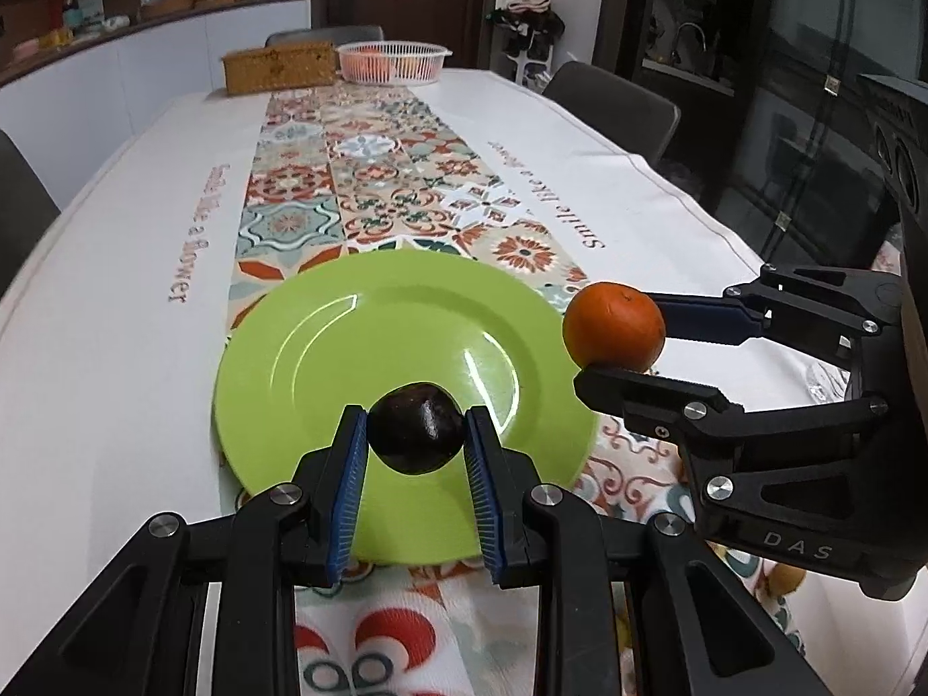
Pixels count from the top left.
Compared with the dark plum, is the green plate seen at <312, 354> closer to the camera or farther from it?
farther
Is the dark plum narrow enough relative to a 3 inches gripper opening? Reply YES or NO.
YES
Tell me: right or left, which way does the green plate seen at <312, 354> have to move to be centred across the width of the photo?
right
